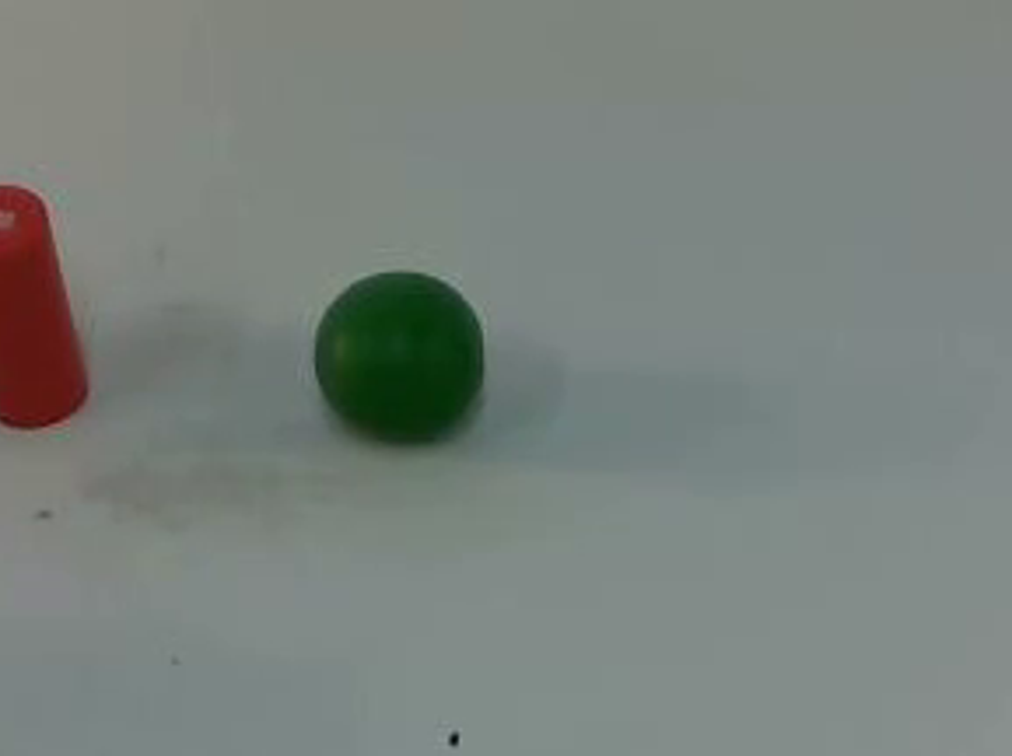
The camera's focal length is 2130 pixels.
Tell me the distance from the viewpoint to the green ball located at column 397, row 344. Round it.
about 0.54 meters
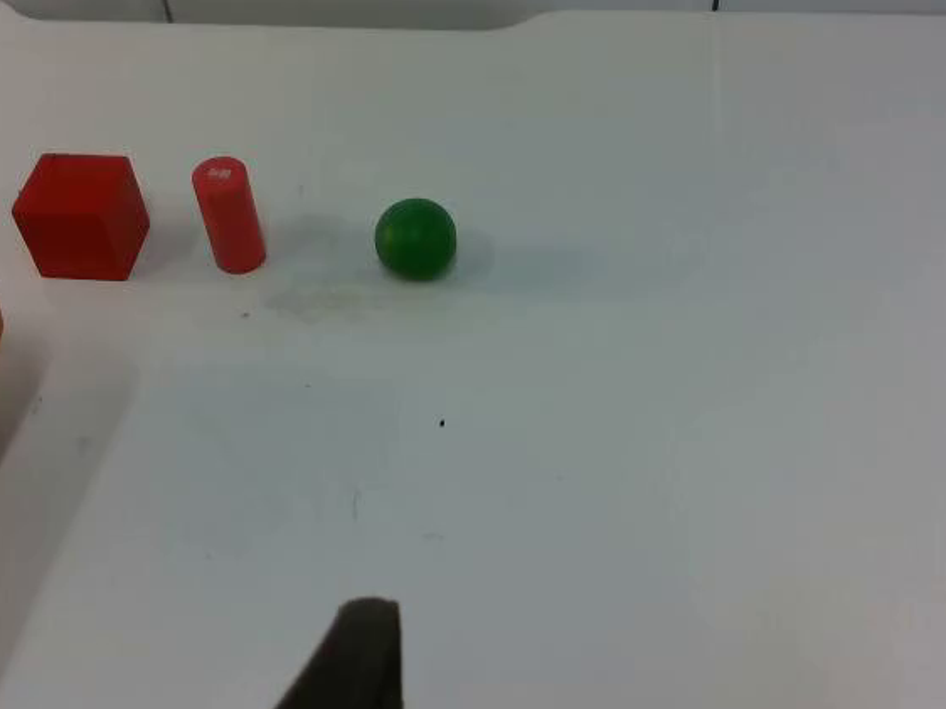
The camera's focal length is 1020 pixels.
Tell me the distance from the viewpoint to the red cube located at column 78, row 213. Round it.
about 0.54 meters
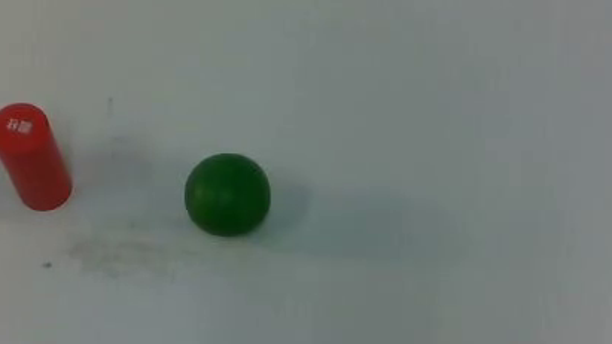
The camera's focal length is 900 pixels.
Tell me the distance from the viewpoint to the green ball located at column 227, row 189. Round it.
about 0.45 meters
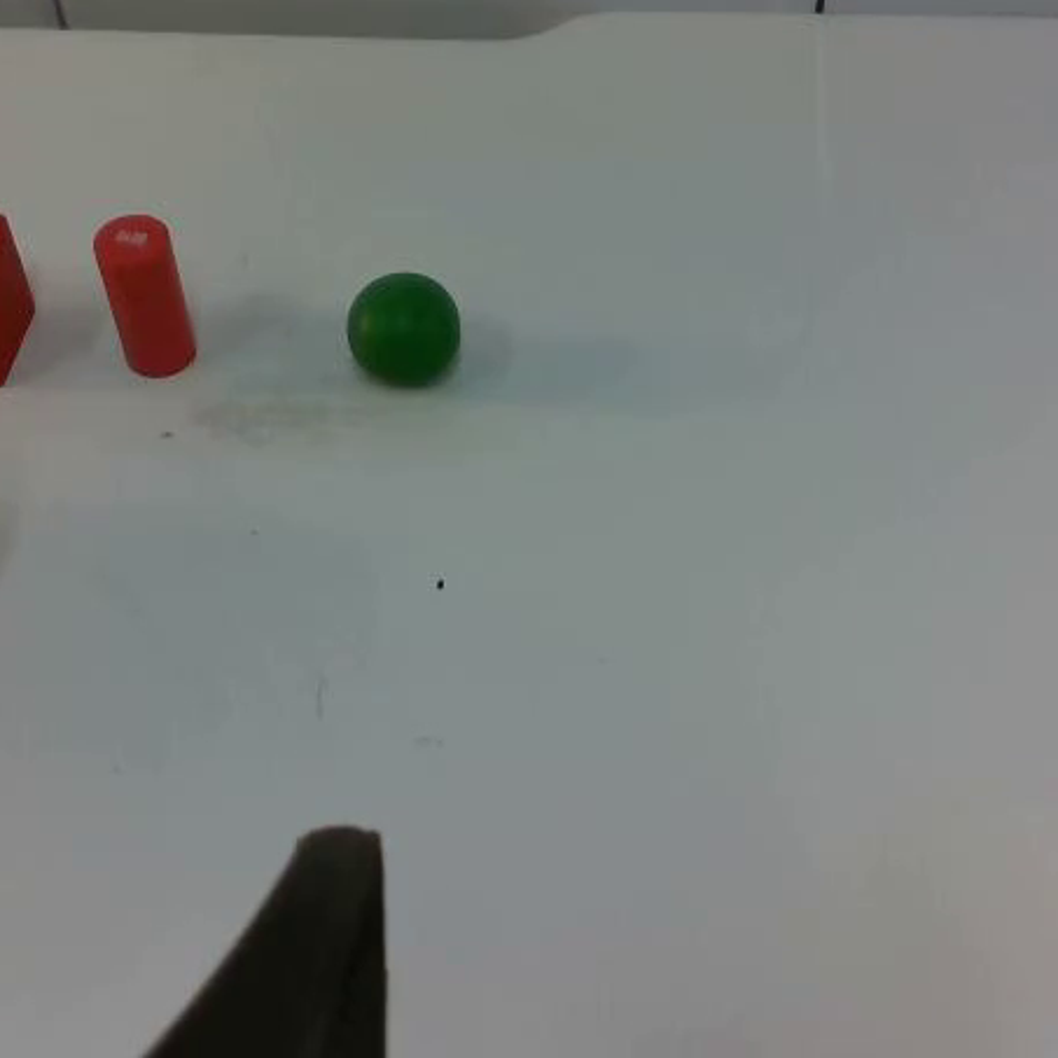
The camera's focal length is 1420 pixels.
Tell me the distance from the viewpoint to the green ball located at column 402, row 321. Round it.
about 0.54 meters
